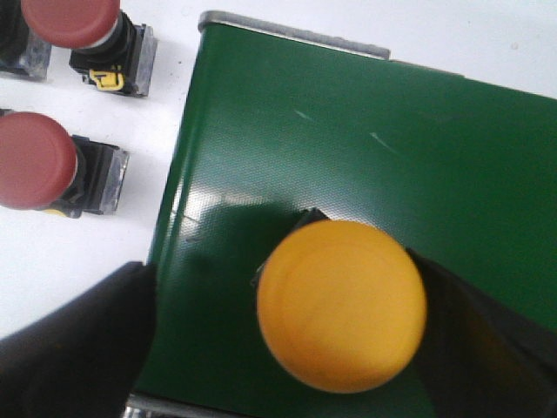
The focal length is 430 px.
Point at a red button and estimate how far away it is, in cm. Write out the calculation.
Location: (37, 148)
Endpoints: (38, 114), (38, 207)
Apparent size = 207 − 114 = 93 px
Real size ≈ 3.6 cm
Distance from the camera = focal length × real size / apparent size = 430 × 3.6 / 93 = 16.6 cm
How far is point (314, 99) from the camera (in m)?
0.175
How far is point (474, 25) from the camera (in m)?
0.253
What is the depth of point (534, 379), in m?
0.067
